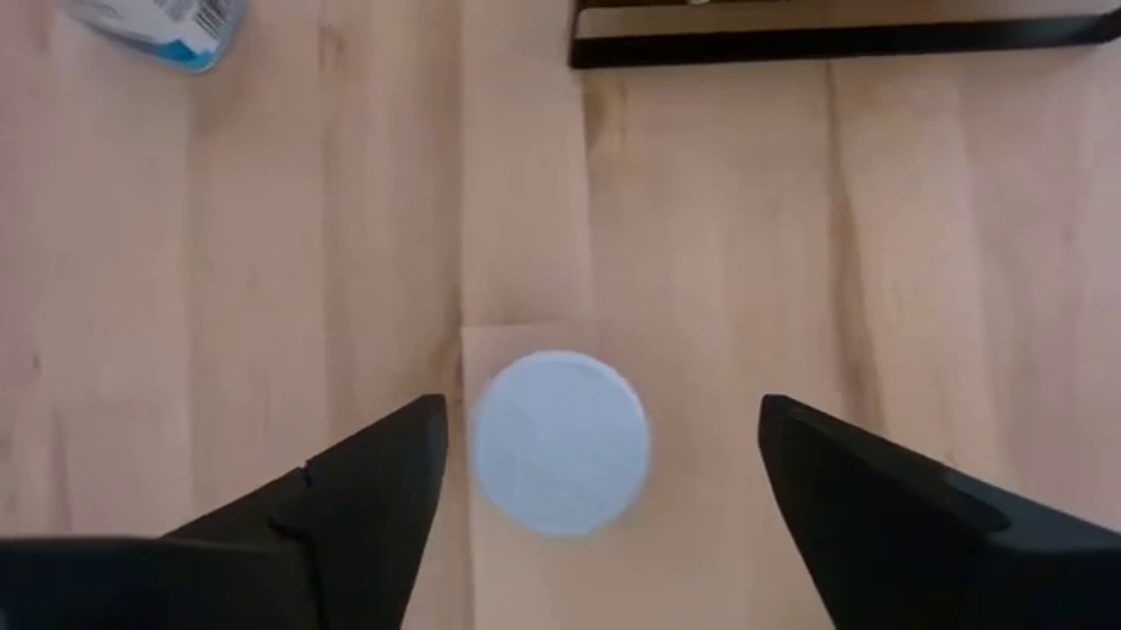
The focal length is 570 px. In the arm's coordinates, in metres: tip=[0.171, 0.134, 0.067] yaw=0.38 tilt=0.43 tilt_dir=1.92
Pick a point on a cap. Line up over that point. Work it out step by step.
Cap: pixel (561, 443)
Spot straight below the gripper: (607, 415)
Gap right in the picture ≈ -0.010 m
Gap up in the picture ≈ -0.006 m
Picture right, in the arm's axes = (cos(yaw), sin(yaw)) = (cos(0.38), sin(0.38)) = (0.929, 0.371)
Picture up, in the arm's axes = (-sin(yaw), cos(yaw)) = (-0.371, 0.929)
Move = gap right · picture right + gap up · picture up = -0.010 · (0.929, 0.371) + (-0.006) · (-0.371, 0.929) = (-0.007, -0.009) m
New position = tip + move = (0.171, 0.134) + (-0.007, -0.009) = (0.164, 0.125) m
Length of the move = √((-0.007)² + (-0.009)²) = 0.011 m
Lined up before moving (within 0.02 m)? 0.011 < 0.02, so yes
